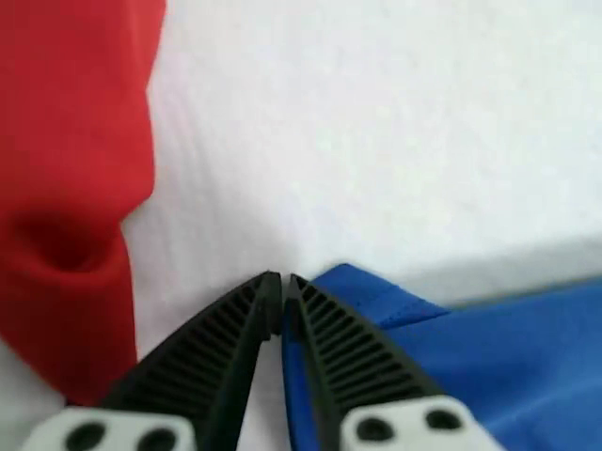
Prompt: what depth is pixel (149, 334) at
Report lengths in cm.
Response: 13 centimetres

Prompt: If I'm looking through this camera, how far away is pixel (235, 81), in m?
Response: 0.10 metres

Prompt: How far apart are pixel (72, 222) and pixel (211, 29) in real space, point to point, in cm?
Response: 5 centimetres

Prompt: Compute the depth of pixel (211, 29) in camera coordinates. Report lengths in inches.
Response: 4 inches

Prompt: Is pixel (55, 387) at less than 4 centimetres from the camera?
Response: Nope

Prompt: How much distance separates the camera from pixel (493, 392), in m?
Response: 0.12 metres

